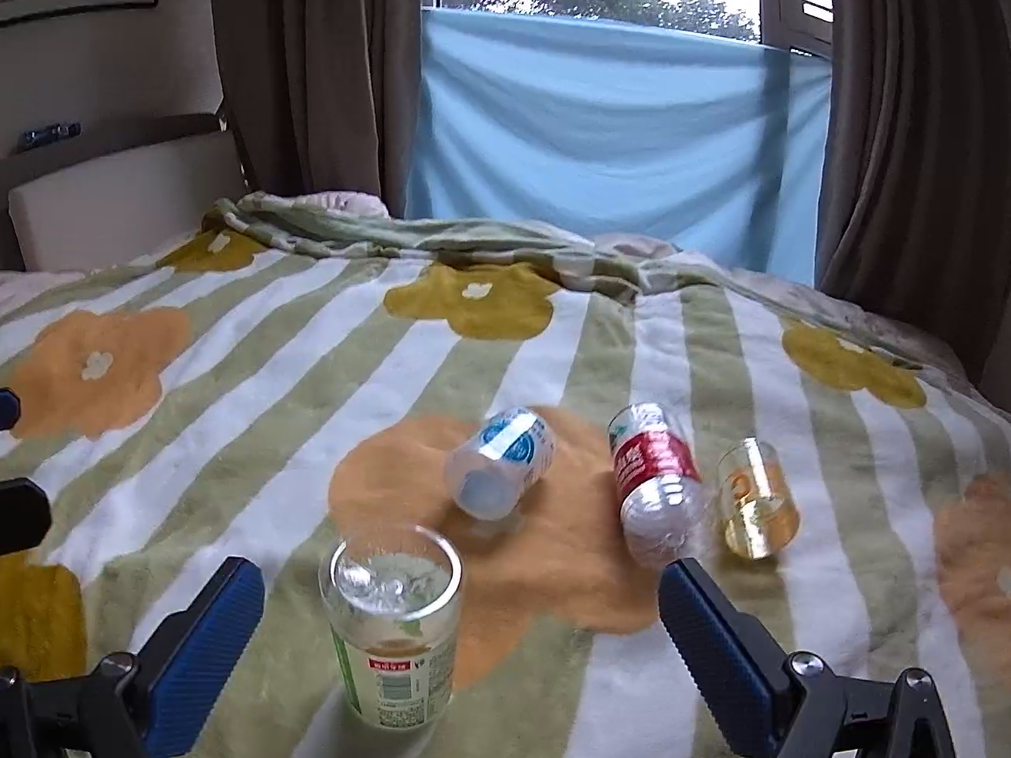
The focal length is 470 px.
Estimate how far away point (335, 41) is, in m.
0.782
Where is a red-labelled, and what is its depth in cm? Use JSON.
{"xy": [651, 493], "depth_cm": 28.5}
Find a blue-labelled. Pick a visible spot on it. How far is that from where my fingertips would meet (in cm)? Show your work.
Where the fingertips would meet: pixel (460, 560), depth ≈ 12.9 cm
Blue-labelled: pixel (500, 460), depth ≈ 31.9 cm
Forward = object depth - fingertip depth = 31.9 - 12.9 = 19.0 cm
Right of the fingertips ≈ 2.8 cm
Down from the fingertips ≈ -1.6 cm
Distance = √(forward² + right² + down²) = √(19.0² + 2.8² + (-1.6)²) = 19.3 cm
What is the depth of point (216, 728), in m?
0.202
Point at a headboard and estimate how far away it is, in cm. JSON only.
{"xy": [94, 197], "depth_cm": 69.7}
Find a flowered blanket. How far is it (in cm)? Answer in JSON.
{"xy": [225, 443], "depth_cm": 41.3}
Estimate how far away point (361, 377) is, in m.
0.507
